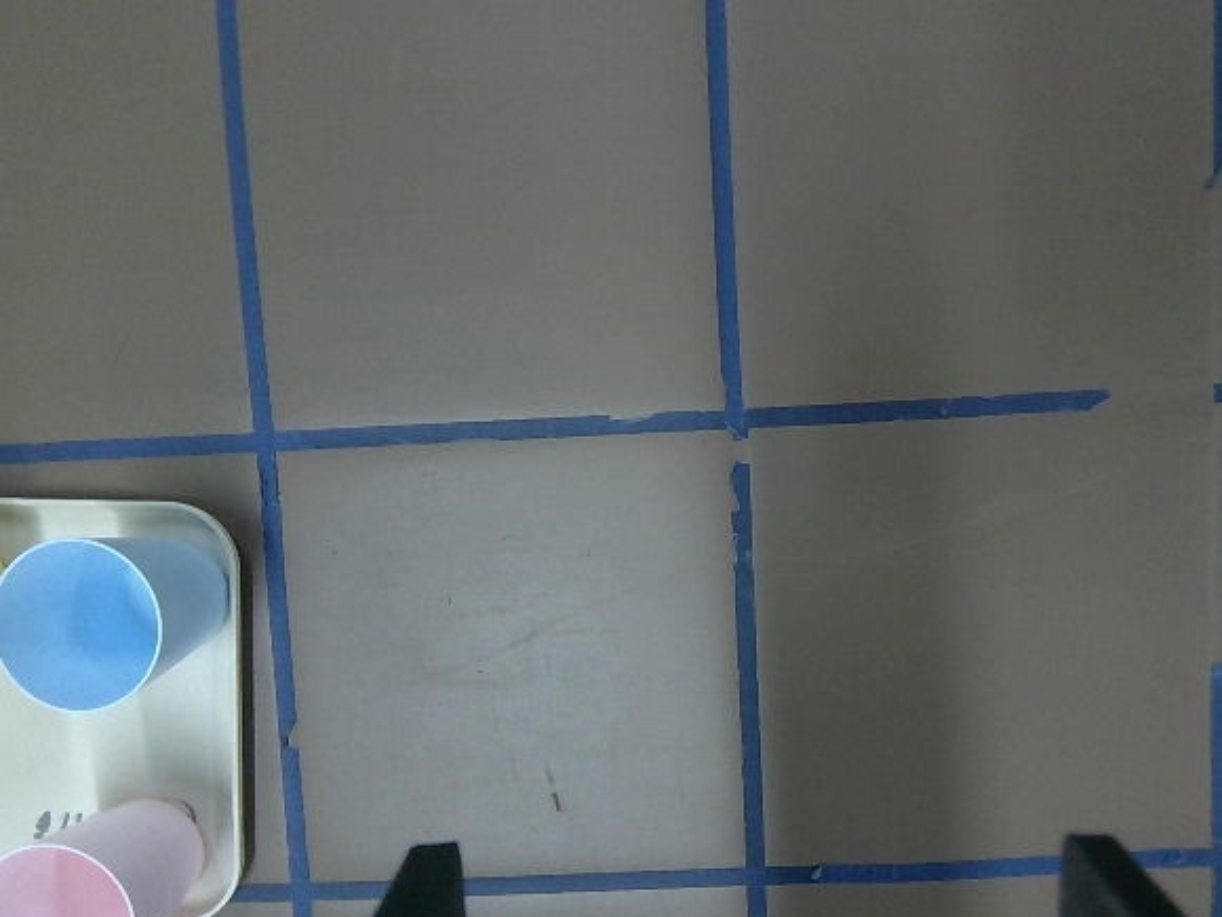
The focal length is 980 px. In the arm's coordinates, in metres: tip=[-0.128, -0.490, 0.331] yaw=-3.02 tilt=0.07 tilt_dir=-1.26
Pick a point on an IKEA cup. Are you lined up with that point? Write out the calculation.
IKEA cup: pixel (100, 612)
Where the gripper would land: (719, 592)
Offset right in the image ≈ -0.304 m
Offset up in the image ≈ 0.000 m
Image right, in the arm's axes = (cos(yaw), sin(yaw)) = (cos(-3.02), sin(-3.02)) = (-0.993, -0.121)
Image up, in the arm's axes = (-sin(yaw), cos(yaw)) = (0.121, -0.993)
Move = offset right × image right + offset up × image up = -0.304 × (-0.993, -0.121) + 0.000 × (0.121, -0.993) = (0.302, 0.037) m
Goal = tip + move = (-0.128, -0.490) + (0.302, 0.037) = (0.174, -0.453) m
Distance to move = √(0.302² + 0.037²) = 0.304 m
Lined up (within 0.02 m)? 0.304 ≥ 0.02, so no
